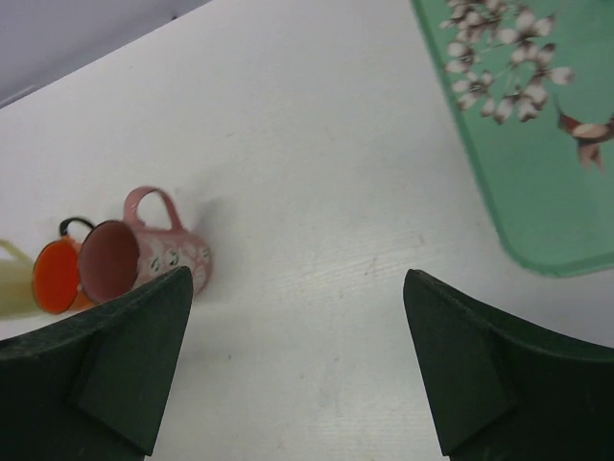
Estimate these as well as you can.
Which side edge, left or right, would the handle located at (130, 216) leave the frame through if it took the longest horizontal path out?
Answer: right
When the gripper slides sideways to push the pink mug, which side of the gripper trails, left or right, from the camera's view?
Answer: right
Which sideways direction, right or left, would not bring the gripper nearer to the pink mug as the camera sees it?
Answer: right
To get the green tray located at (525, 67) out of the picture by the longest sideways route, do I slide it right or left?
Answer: left
